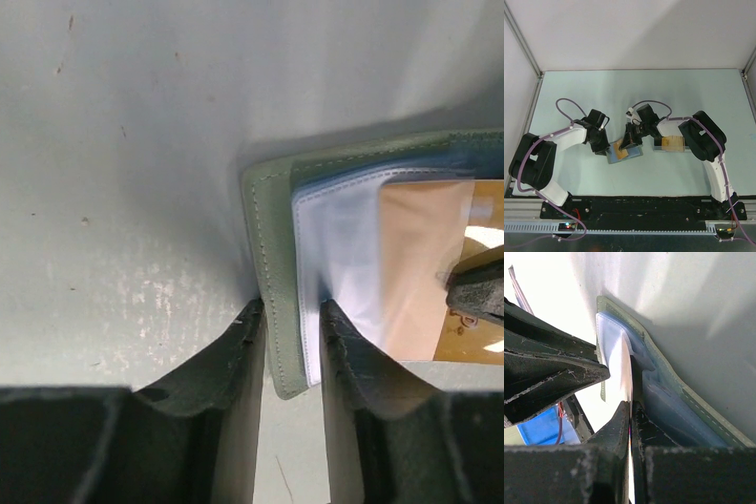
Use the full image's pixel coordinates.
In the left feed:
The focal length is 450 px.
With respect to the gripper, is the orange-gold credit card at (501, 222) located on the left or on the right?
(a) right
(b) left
(a)
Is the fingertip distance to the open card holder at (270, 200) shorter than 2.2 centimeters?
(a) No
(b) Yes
(a)
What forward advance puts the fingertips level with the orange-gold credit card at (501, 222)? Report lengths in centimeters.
1.2 centimeters.
